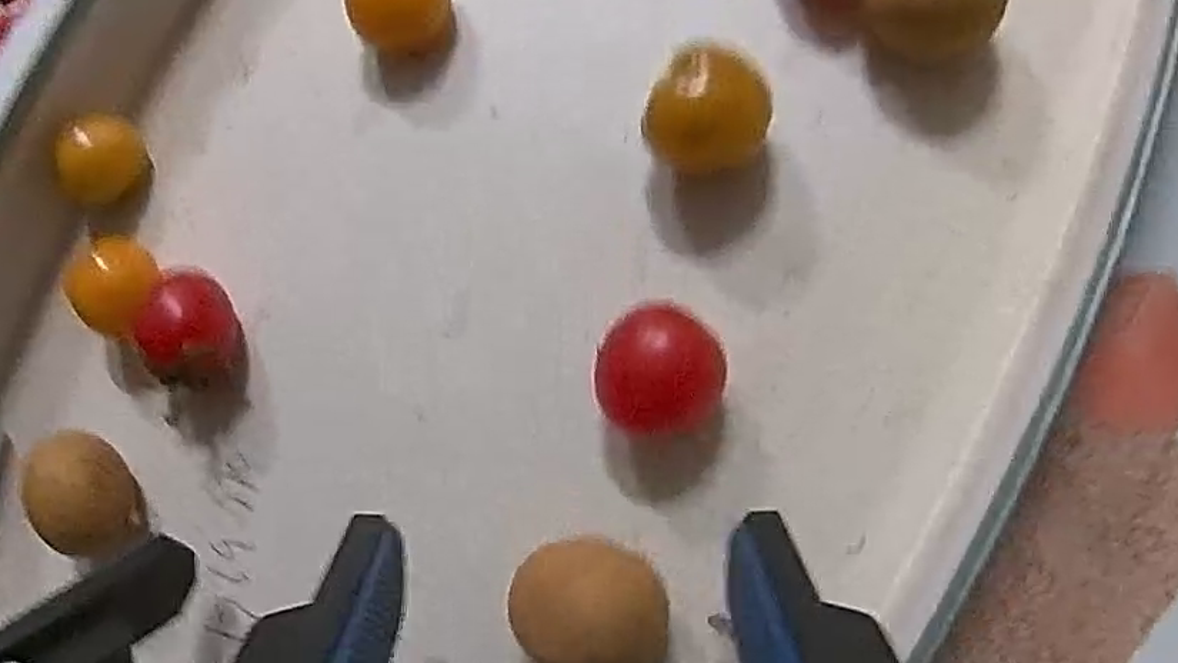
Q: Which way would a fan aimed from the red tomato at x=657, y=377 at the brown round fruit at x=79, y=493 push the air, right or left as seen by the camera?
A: Left.
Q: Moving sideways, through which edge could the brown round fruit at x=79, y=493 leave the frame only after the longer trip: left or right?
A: Right.
